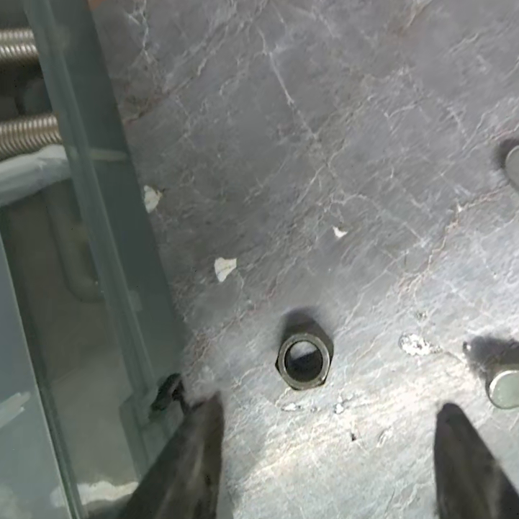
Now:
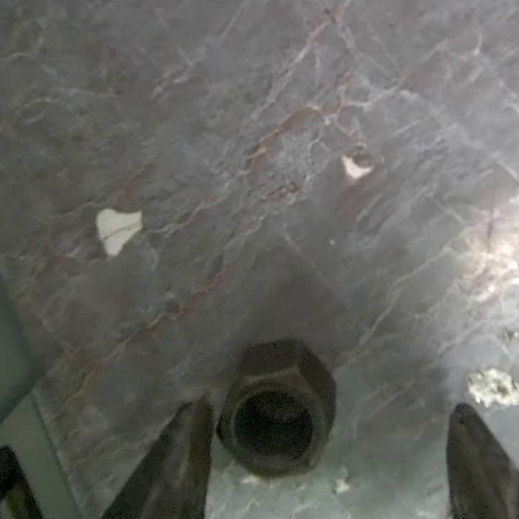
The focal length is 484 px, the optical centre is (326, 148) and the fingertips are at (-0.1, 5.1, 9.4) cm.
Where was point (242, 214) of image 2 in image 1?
[286, 257]
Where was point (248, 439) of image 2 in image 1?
[290, 367]
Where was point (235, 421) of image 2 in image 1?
[284, 359]
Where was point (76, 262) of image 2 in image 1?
[203, 285]
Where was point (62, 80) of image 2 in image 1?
[202, 196]
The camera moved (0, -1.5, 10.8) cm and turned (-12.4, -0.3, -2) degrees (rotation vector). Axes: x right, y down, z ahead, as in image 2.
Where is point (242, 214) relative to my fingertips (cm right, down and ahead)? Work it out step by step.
Same point in image 1: (286, 257)
Lens distortion: small, but non-square pixels can throw off triangulation
Depth ≈ 9.7 cm
Right of the camera = (x − centre x) × depth / focal length = (242 − 326) × 9.7 / 484 = -1.7 cm
Down from the camera = (y − centre y) × depth / focal length = (214 − 148) × 9.7 / 484 = 1.3 cm
Offset = (right, down, depth) − fingertips = (-1.7, 1.3, 9.7) − (-0.1, 5.1, 9.4) = (-1.6, -3.8, 0.3) cm
Between the fingers? no
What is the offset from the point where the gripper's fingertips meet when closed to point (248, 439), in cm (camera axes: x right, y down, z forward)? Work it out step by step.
Same point in image 1: (290, 367)
Lens distortion: small
With the camera's turn undone = (290, 367) rotated by (12.4, 0.3, 2) degrees = (290, 249)
Disparity in y = 249 − 439 = -190 px
Pixels from centre = 249 − 148 = 101 px
Depth = (focal length × move down − pixels from centre × move ahead) / disparity = (484 × (-1.5) − 101 × 10.8) / (-190) = (-726 − 1090.8) / (-190) = -1816.8 / (-190) = 9.6 cm
Right of the camera ≈ -1.6 cm
Down from the camera ≈ 5.4 cm
Offset = (right, down, depth) − fingertips = (-1.6, 5.4, 9.6) − (-0.1, 5.1, 9.4) = (-1.5, 0.3, 0.2) cm
Between the fingers? yes
